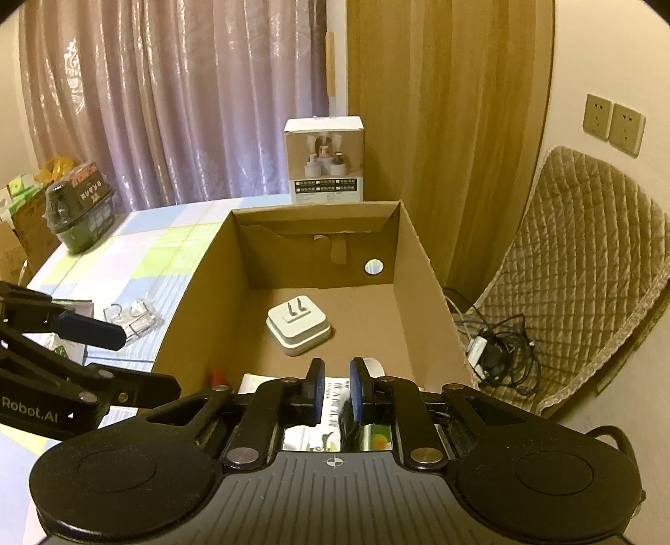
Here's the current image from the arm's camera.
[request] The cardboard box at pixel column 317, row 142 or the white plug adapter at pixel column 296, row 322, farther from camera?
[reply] the cardboard box
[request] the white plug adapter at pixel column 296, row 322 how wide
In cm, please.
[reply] 6.4 cm
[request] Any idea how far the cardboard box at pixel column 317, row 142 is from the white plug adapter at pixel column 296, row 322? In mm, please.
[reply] 307 mm
